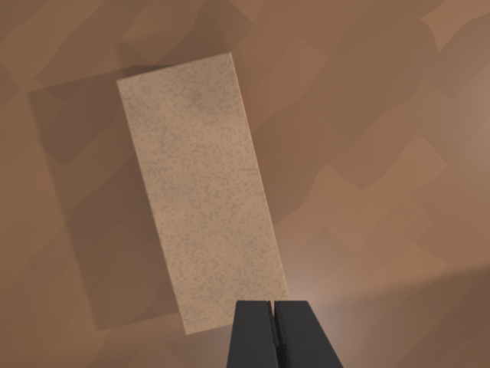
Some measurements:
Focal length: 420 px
How far do I need to slide sideways to line up with the box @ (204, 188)? Write numbers in words. -> left: three centimetres
Wrist camera view: which way, up or down, to aim the gripper at the box? -> up
Quick sanity check: is pixel (83, 100) closer than 10 centimetres to the end effector tips? True or false? -> false
Does the end effector have to travel left to line up with pixel (319, 68)? True or false? -> false
Give the distance from the end effector fingertips to pixel (476, 280). Write numbers in words. -> twenty-one centimetres
Going 5.4 centimetres along the direction the fingers point: short of the box still? True or false? -> true
How far forward along the approach axis does pixel (319, 68) sit relative to the gripper's fingertips? Write numbers in words. -> fourteen centimetres
